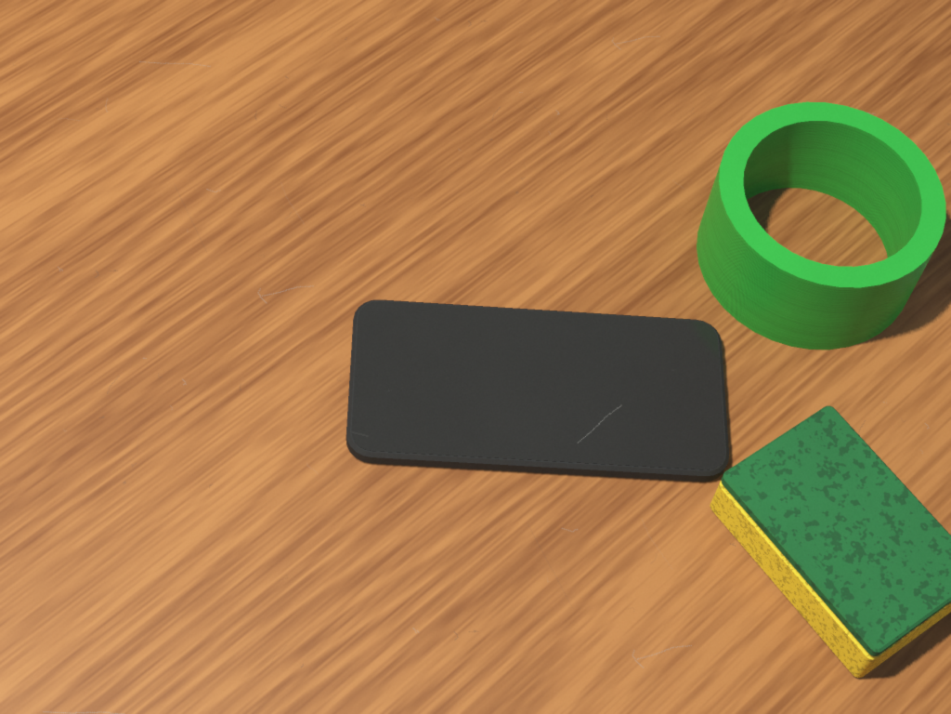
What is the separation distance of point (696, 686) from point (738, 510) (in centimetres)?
7.0

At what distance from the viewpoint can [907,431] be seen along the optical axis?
749 mm

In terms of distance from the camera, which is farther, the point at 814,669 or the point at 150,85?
the point at 150,85

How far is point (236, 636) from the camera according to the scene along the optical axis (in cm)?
67.5

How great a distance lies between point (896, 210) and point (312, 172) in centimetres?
25.6

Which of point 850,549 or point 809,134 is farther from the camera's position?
point 809,134

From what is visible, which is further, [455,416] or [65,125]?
[65,125]

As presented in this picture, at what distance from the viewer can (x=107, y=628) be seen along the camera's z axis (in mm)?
671

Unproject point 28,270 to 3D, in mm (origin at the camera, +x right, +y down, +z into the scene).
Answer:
(-187, -36, 751)

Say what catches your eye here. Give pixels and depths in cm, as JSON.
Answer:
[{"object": "phone", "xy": [537, 391], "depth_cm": 73.3}]

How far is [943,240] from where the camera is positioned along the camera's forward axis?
0.804 m

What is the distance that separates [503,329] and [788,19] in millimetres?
237

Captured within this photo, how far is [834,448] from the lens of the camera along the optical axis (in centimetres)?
70.8

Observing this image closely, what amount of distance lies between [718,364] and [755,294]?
0.033 m

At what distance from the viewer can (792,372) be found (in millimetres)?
759

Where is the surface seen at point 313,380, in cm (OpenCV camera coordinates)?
(-6.7, 1.0, 73.6)

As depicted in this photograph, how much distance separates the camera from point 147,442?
2.342 ft

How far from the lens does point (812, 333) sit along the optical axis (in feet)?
2.479
